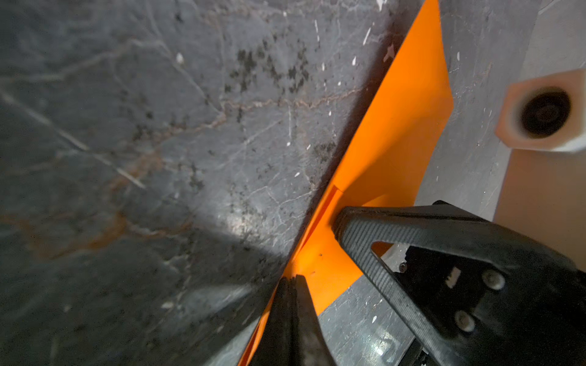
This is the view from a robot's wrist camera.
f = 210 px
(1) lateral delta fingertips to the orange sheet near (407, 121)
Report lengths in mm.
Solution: Close to 72 mm right.
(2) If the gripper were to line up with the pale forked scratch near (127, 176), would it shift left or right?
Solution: For the pale forked scratch near (127, 176), it's left.
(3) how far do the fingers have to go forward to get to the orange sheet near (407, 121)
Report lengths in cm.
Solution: 6.3 cm or so.
